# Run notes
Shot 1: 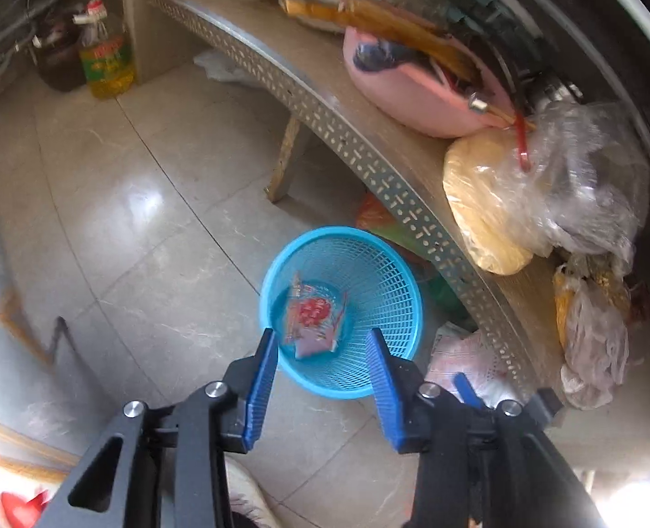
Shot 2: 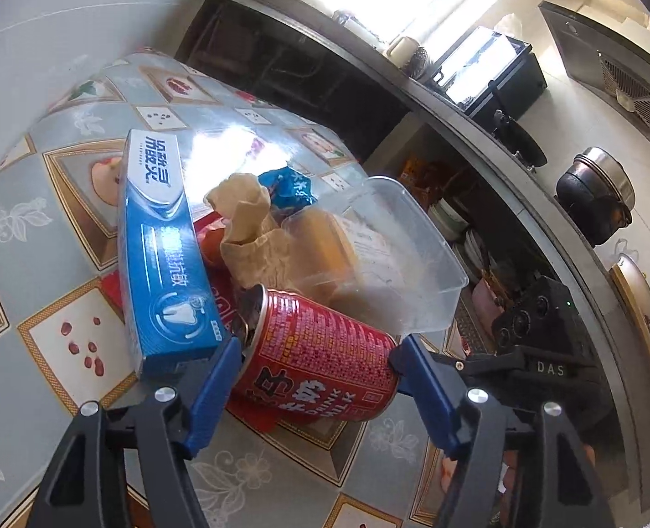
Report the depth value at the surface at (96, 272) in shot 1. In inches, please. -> around 17.7 inches
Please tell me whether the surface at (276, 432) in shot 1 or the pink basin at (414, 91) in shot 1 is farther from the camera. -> the surface at (276, 432) in shot 1
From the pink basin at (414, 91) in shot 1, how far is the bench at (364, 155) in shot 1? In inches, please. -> around 3.8 inches
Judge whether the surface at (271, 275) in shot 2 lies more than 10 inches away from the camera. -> no
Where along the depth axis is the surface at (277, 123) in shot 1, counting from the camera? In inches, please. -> around 27.4 inches
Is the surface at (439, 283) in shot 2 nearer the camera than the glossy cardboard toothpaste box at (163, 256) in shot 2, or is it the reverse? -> the glossy cardboard toothpaste box at (163, 256) in shot 2
